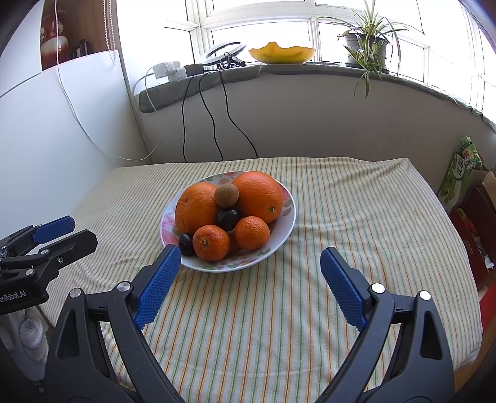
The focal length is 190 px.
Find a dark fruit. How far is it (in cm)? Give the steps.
Location: (228, 219)
Edges: (217, 220), (239, 220)
Size in pixels = 239 - 217 = 22 px
Real size ~ 2.4 cm
Depth = focal length * real size / size in pixels = 190 * 2.4 / 22 = 20.7 cm
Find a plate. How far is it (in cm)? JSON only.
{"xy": [281, 227], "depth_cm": 22.1}
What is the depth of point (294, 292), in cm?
17.6
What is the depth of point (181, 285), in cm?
19.4
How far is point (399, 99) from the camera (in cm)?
36.3
